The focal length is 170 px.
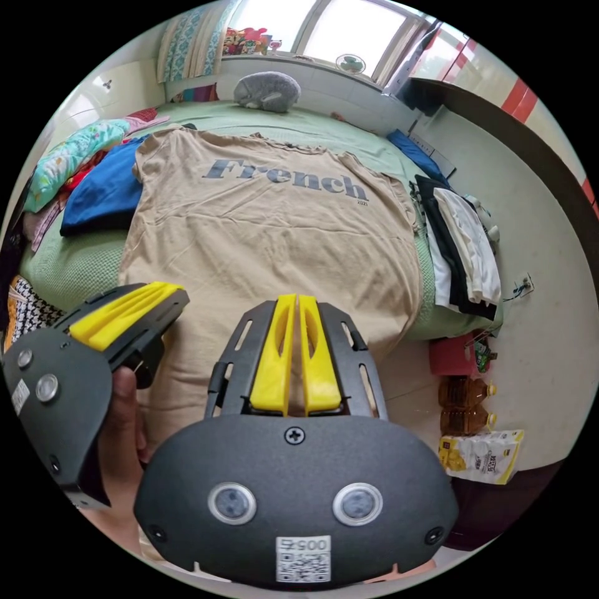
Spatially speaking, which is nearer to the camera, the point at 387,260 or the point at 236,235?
the point at 236,235

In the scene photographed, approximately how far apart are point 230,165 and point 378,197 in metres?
0.372

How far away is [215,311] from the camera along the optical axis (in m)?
0.192

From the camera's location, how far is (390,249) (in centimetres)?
30.5

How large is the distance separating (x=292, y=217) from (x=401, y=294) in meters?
0.239

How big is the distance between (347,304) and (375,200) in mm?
305

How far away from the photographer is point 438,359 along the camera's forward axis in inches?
30.51

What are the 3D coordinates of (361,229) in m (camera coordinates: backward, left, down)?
(-0.308, -0.119, -0.143)

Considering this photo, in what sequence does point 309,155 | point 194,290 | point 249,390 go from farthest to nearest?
point 309,155, point 194,290, point 249,390

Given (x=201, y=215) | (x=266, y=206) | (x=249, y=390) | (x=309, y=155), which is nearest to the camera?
(x=249, y=390)

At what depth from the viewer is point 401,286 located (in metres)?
0.287

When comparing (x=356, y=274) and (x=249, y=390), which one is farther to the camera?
(x=356, y=274)

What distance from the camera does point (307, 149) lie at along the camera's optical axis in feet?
1.371

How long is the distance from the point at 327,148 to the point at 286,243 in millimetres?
502

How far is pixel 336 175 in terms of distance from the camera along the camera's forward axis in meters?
0.376

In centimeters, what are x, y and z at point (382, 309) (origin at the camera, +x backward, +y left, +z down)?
(-27.6, -14.1, 1.1)

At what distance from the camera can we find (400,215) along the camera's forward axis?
355mm

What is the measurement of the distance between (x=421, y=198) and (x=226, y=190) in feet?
1.629

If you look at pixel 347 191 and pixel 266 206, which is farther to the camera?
pixel 347 191

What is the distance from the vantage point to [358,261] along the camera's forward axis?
0.279 metres

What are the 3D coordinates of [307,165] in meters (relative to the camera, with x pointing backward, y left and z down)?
(-0.370, -0.020, -0.356)

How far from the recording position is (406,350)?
2.740ft

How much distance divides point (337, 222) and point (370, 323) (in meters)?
0.192
